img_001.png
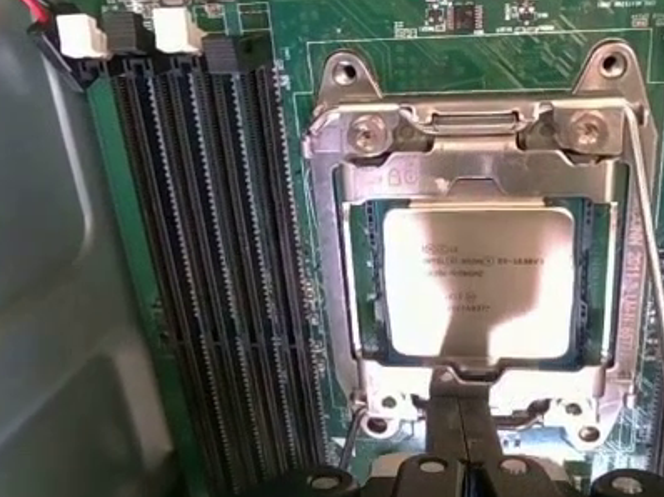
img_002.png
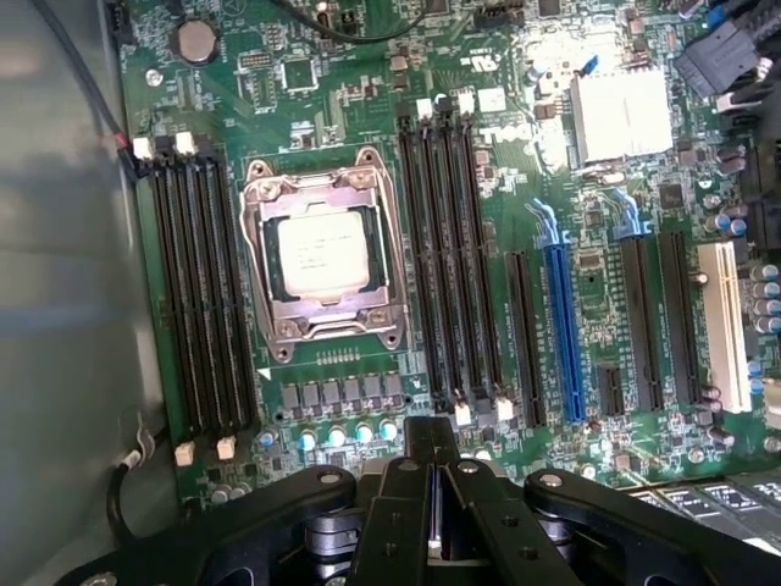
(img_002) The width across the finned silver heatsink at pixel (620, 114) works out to 46 mm.
